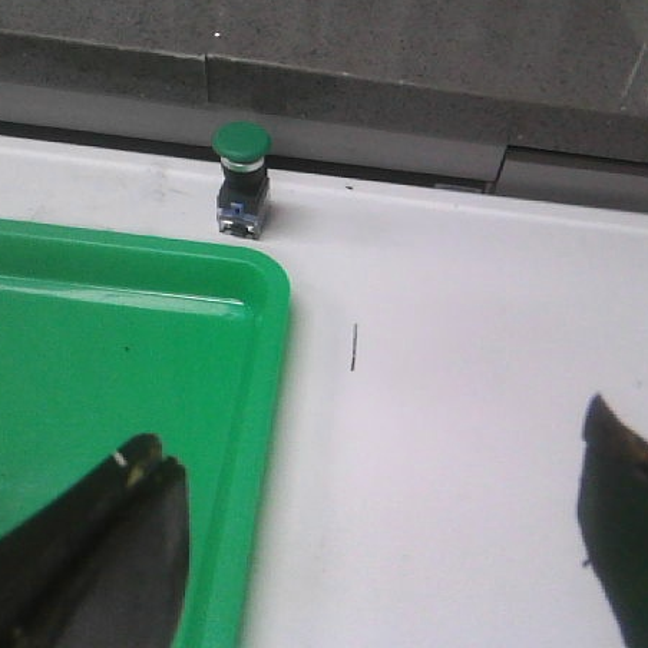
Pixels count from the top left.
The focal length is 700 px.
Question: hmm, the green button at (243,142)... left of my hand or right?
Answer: Left, I think.

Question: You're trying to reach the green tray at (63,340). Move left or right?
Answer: Looks like left.

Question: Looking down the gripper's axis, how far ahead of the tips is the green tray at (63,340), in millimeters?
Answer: It's 295 millimeters.

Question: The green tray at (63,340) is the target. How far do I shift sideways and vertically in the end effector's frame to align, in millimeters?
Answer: Move 189 millimeters left and 112 millimeters down.

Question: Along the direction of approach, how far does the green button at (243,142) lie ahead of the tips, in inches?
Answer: About 14.6 inches along the axis.

